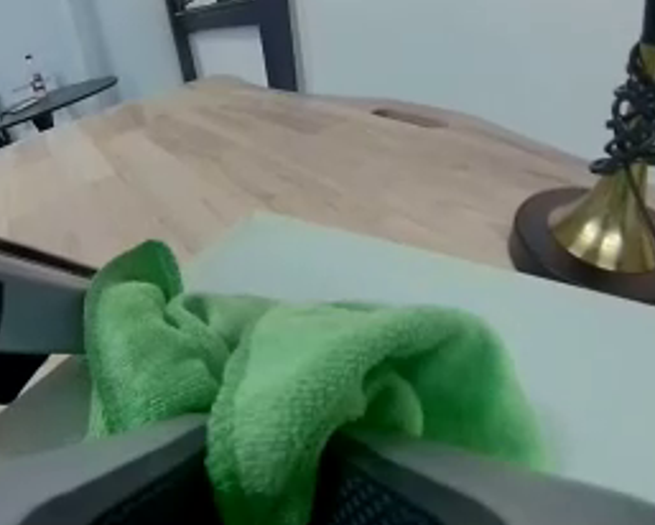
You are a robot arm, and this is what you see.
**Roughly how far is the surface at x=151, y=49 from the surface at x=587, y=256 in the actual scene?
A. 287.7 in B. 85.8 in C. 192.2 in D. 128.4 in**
B.

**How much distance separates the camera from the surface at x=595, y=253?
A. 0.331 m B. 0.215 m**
B.

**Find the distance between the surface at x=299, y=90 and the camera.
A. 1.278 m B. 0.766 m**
A.

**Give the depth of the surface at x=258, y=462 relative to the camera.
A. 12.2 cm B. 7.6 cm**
B.

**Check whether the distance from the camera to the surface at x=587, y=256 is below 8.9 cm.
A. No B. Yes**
A.

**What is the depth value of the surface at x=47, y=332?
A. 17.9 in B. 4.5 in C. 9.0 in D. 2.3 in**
B.

